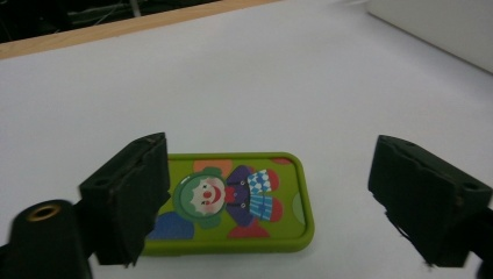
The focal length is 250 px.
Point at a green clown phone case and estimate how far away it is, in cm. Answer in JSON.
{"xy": [236, 210], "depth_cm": 17.3}
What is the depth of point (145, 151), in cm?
8.2
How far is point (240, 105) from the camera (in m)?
0.260
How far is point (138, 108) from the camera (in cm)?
25.4
